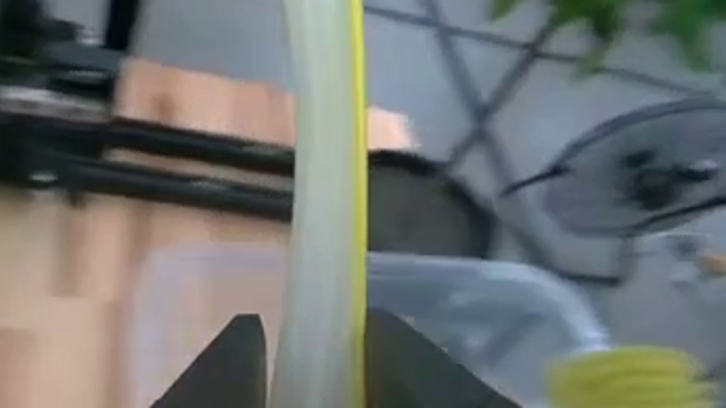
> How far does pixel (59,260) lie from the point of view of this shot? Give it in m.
0.447 metres
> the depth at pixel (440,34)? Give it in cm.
290.2 centimetres
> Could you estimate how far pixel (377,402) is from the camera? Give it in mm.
85 millimetres
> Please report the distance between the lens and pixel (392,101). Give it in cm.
241.4 centimetres
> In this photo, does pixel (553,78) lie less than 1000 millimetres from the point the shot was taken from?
No
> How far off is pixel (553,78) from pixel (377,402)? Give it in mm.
3029 millimetres
